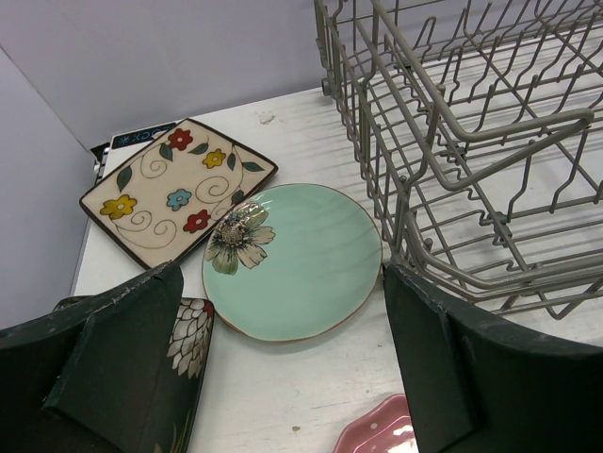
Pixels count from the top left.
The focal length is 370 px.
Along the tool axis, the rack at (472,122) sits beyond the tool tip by 34.1 cm.
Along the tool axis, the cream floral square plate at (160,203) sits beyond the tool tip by 26.5 cm.
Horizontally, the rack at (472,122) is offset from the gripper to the right.
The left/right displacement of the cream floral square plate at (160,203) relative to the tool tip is 17.9 cm to the left.
